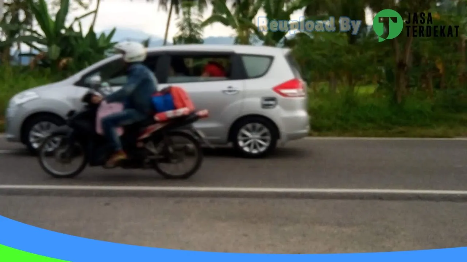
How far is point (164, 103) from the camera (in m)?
7.41
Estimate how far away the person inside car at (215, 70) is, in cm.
947.7
